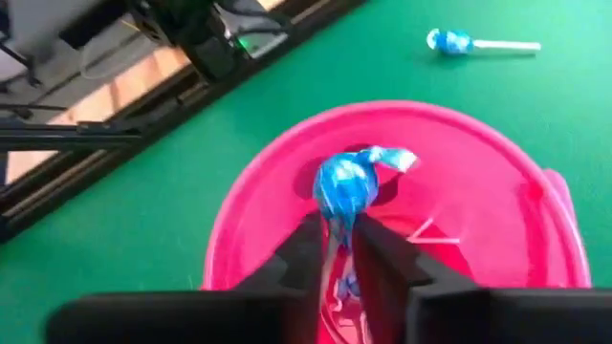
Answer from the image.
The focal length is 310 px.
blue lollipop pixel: (346, 184)
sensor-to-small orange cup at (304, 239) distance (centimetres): can't see any small orange cup
